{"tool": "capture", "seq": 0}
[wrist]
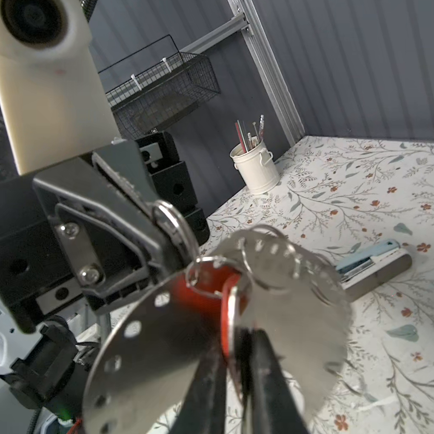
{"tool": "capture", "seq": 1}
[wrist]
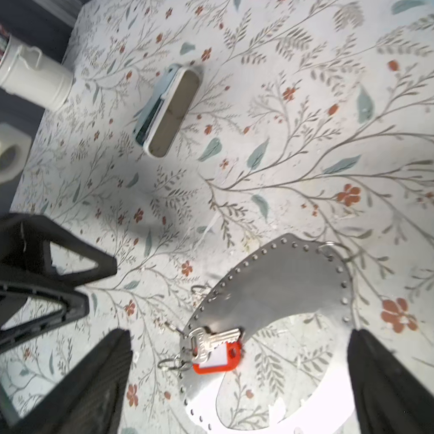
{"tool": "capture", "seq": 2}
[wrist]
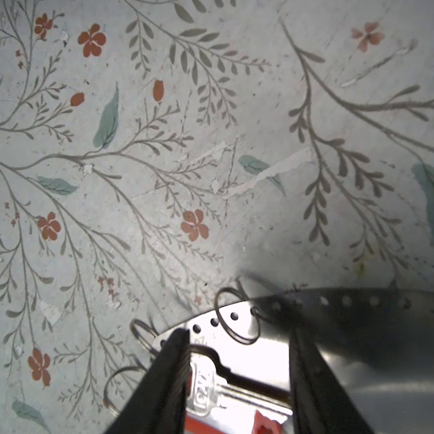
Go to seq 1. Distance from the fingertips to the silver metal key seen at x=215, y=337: 16.0 cm.
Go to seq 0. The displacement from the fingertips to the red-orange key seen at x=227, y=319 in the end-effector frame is 0.3 cm left, 1.6 cm up and 0.4 cm back.
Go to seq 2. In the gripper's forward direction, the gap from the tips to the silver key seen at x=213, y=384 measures 1.5 cm.
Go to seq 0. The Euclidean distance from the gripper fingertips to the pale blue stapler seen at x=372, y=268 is 34.3 cm.
